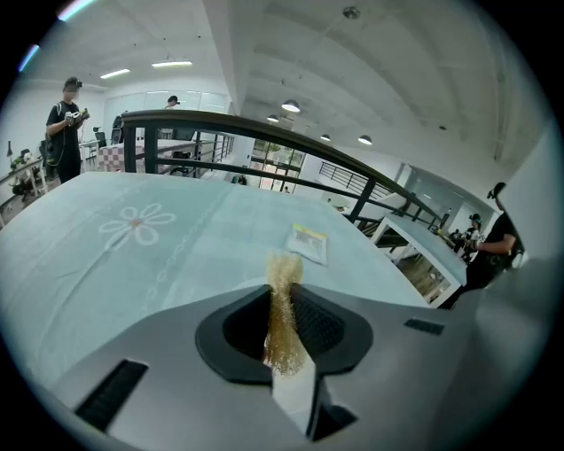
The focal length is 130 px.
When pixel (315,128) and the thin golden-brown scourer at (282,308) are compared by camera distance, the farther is pixel (315,128).
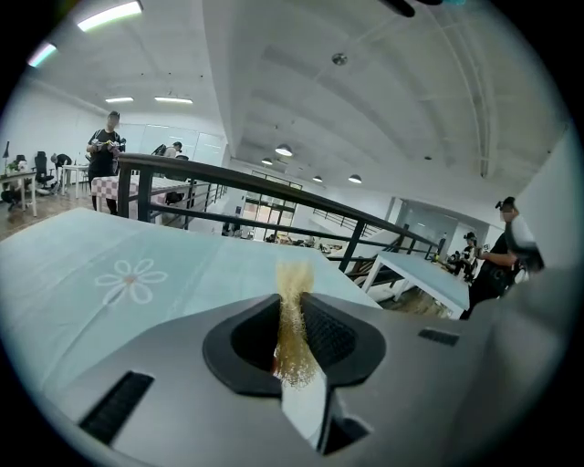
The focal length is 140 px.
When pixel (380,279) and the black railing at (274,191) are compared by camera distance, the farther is pixel (380,279).
